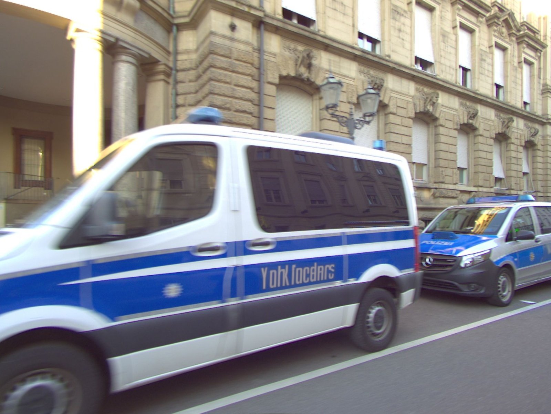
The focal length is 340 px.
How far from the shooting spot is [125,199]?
2570mm

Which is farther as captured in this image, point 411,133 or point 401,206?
point 411,133

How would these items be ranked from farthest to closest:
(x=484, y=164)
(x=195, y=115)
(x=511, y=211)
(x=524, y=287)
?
(x=484, y=164) > (x=524, y=287) > (x=511, y=211) > (x=195, y=115)

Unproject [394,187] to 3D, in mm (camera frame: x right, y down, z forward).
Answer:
(1573, -251, 4480)

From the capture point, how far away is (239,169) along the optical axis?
117 inches

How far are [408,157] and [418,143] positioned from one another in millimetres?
1774

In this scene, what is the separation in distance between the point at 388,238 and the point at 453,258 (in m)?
2.69

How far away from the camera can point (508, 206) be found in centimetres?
660

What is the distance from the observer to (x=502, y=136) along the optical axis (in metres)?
19.8

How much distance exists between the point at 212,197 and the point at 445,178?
15969 millimetres

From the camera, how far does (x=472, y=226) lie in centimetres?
623

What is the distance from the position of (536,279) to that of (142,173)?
370 inches

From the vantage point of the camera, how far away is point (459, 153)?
17.8 meters

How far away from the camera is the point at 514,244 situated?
6.37m

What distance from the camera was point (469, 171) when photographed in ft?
58.9

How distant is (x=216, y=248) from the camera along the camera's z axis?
9.10ft

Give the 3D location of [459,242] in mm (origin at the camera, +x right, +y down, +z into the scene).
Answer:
(3319, 622, 6100)

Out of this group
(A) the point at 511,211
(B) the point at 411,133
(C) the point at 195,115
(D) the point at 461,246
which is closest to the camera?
(C) the point at 195,115

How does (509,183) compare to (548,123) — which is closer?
(509,183)

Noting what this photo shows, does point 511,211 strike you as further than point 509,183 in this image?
No

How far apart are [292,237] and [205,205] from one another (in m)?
0.87

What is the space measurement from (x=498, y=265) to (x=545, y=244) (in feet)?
6.09

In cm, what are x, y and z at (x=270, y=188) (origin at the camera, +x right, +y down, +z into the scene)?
(-4, -16, 307)
